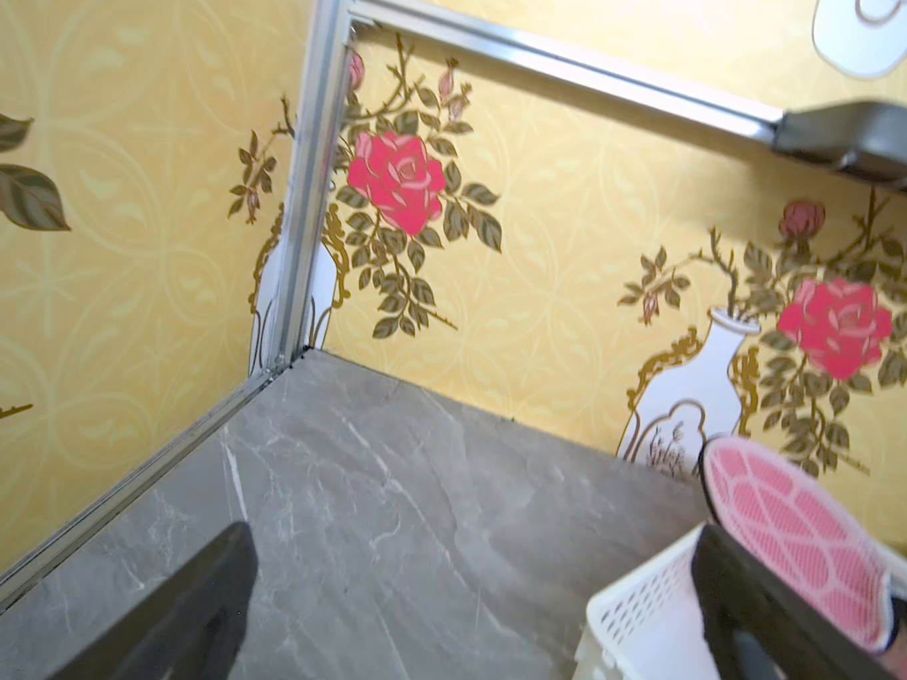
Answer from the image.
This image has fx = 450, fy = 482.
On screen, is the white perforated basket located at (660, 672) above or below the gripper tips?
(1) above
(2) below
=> (2) below
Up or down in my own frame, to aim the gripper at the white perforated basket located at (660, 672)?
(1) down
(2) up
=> (1) down
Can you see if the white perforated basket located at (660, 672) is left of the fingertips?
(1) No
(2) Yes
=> (1) No
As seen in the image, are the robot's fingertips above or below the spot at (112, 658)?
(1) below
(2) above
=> (2) above
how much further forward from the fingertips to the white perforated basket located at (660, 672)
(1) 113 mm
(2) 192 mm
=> (1) 113 mm
